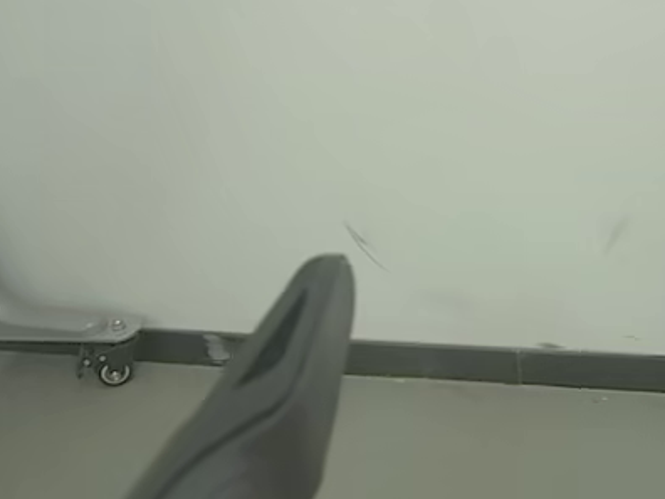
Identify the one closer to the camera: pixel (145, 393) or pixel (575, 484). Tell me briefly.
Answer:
Pixel (575, 484), it seems.
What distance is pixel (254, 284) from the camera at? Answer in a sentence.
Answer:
Its depth is about 99.3 centimetres.
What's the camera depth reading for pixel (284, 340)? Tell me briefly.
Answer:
Close to 10.0 centimetres.
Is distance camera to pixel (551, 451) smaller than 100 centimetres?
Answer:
yes
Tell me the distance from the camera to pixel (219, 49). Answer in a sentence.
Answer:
Pixel (219, 49) sits about 86.9 centimetres away.
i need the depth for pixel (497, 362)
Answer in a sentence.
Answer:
The camera is 92.4 centimetres from pixel (497, 362).
